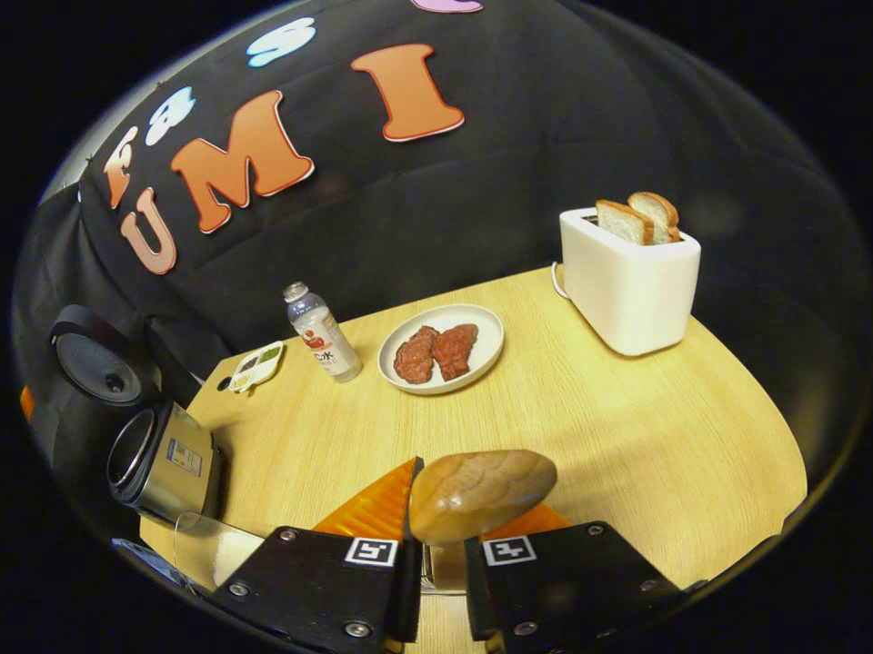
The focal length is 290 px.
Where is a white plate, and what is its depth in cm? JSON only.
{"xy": [445, 316], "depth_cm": 49.3}
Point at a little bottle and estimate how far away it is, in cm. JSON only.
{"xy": [311, 319], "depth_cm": 39.4}
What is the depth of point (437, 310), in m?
0.50
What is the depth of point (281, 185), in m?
0.47
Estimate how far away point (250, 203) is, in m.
0.49
